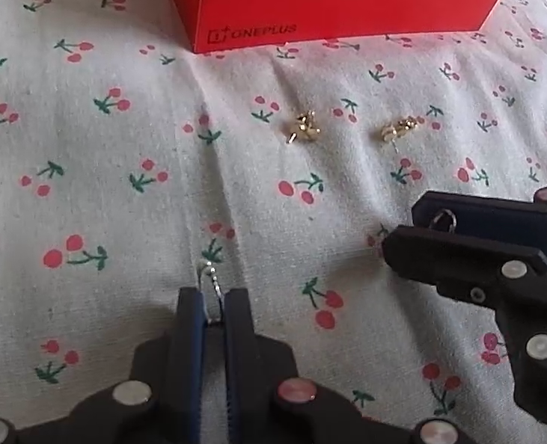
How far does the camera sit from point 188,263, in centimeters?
13.3 cm.
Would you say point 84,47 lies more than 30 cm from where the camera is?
No.
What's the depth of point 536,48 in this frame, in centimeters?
23.8 cm.
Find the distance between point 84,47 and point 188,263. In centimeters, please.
9.5 cm.
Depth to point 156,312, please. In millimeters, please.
123 mm.
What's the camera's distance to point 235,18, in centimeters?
17.1 cm.
